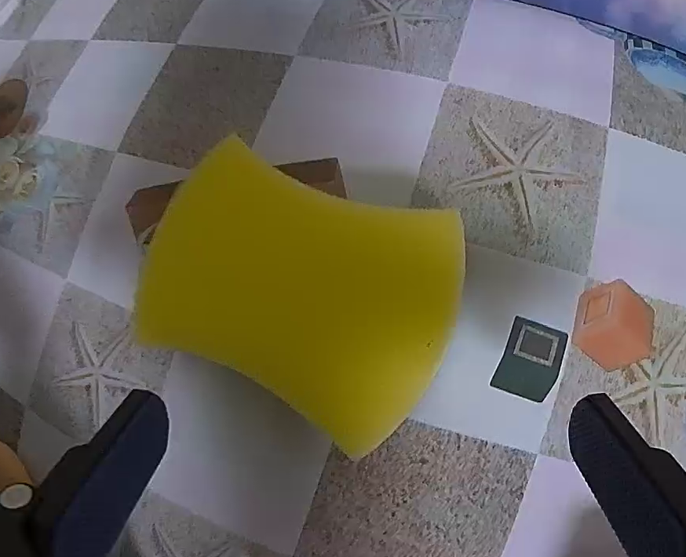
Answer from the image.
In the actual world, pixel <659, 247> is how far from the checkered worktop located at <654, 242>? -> roughly 0.003 m
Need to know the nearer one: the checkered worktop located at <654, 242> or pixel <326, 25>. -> the checkered worktop located at <654, 242>
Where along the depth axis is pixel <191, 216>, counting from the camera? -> roughly 0.147 m
